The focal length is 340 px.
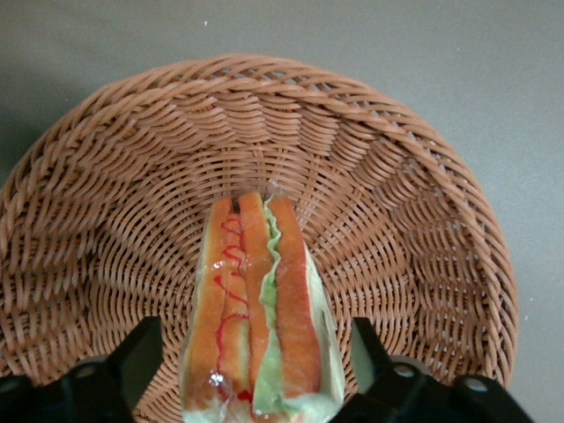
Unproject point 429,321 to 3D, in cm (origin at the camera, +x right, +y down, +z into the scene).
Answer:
(9.2, 6.7, 21.5)

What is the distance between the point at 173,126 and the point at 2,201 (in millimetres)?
91

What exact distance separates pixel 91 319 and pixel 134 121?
0.140 metres

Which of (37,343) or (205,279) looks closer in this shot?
(205,279)

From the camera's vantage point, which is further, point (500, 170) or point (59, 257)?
point (500, 170)

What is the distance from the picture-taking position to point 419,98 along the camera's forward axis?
21.6cm

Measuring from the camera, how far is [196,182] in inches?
8.27

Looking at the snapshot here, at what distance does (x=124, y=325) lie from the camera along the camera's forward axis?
0.225 metres

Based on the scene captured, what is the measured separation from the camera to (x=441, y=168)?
166mm

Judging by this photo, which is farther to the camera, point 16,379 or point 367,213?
point 367,213

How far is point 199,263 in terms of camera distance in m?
0.156

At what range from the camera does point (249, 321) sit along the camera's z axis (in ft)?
0.410

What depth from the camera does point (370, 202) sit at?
211 mm

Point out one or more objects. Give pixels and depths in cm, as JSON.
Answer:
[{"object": "sandwich", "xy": [256, 300], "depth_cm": 13.1}, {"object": "round reddish-brown wicker basket", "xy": [397, 220], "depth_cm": 20.9}]

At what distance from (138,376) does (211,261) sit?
0.169ft

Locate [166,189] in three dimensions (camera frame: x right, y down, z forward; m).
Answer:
(-0.072, -0.017, 0.209)

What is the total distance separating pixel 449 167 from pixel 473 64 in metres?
0.094

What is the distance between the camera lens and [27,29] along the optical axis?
0.682 feet
